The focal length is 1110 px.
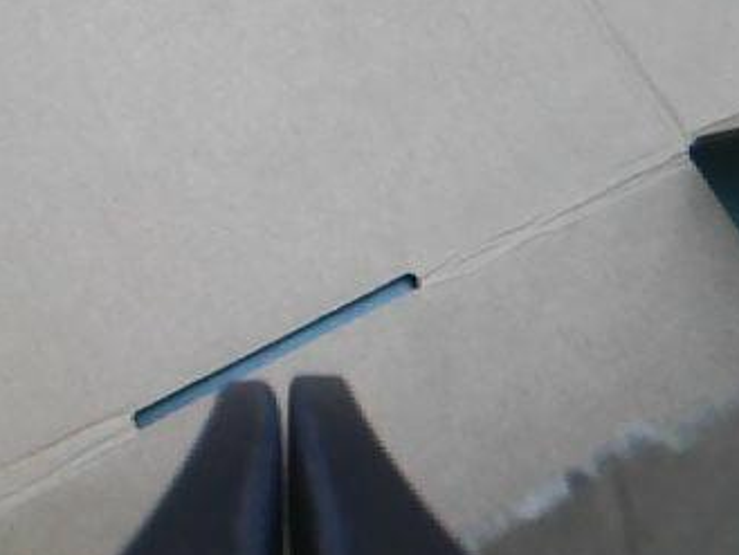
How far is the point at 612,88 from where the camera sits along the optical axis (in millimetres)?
228

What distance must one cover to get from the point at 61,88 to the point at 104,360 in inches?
2.21

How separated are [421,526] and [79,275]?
0.14 m

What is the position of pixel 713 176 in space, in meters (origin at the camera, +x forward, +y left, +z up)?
(0.226, -0.068, 0.020)

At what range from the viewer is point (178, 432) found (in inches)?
8.12

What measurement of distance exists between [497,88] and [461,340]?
5.2cm

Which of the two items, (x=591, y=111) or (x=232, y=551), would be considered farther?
(x=591, y=111)

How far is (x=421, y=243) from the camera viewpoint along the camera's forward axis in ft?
0.71

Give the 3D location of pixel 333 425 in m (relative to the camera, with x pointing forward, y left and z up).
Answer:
(0.104, 0.003, -0.014)

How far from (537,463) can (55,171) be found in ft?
0.35

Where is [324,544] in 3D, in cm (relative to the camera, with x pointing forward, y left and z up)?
(8.6, 0.4, -2.0)

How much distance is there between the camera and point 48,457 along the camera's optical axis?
0.20 m

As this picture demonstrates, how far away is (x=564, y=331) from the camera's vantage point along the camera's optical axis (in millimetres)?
216

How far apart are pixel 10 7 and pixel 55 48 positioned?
0.044 feet

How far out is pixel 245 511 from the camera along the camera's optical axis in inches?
3.53

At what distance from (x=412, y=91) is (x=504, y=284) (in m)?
0.04

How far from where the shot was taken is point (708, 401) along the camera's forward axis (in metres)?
0.21

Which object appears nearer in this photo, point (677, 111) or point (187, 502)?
point (187, 502)

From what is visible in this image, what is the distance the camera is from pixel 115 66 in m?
0.22

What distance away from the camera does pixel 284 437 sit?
0.10 meters
